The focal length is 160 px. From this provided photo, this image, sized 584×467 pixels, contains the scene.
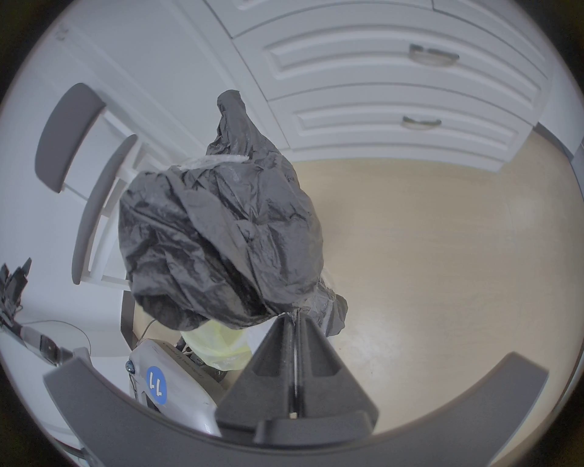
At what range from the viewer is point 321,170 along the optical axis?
528mm

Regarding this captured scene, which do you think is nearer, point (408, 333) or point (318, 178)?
point (408, 333)

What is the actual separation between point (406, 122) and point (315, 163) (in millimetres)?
329

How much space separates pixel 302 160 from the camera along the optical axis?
1.853 ft

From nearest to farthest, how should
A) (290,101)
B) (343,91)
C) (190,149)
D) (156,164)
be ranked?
(343,91) → (290,101) → (190,149) → (156,164)

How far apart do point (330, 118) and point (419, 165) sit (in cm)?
33.5

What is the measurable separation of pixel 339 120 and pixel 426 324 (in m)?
0.58

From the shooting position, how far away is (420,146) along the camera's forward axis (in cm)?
35.6

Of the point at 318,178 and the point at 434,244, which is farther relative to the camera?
the point at 318,178

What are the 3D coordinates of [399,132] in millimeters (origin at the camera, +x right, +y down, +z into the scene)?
(302, -283, 341)

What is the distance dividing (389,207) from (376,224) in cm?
6.7

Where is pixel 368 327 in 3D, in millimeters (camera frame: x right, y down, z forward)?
(193, 237, 336)

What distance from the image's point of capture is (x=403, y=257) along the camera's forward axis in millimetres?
359

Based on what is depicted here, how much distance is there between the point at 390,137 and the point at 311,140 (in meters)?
0.24

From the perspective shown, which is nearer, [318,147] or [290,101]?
[290,101]

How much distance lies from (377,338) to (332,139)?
0.57 meters

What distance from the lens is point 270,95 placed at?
32.1cm

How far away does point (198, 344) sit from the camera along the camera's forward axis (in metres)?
0.20

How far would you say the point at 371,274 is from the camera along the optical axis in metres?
0.38

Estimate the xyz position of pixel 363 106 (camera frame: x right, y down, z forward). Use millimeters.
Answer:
(176, -315, 304)

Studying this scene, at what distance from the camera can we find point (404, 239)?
37.2cm

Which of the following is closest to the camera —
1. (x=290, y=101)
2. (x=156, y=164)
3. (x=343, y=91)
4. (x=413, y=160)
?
(x=343, y=91)

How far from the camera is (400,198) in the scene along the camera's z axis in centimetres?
40.6
